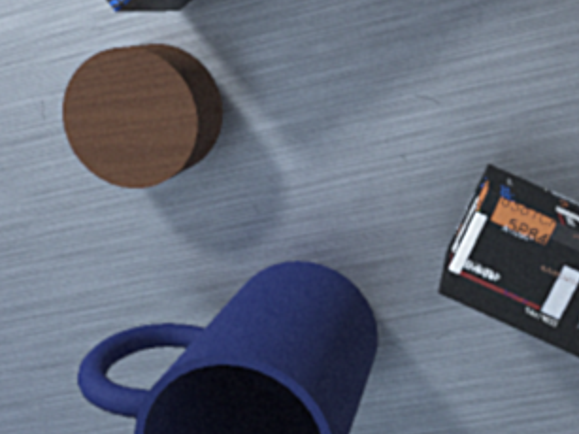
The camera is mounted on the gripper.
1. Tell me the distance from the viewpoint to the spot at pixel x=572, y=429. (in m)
0.34 m
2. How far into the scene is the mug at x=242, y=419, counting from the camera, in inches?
13 in
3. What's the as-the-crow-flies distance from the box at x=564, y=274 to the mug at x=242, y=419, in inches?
6 in
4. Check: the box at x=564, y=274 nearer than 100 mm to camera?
No
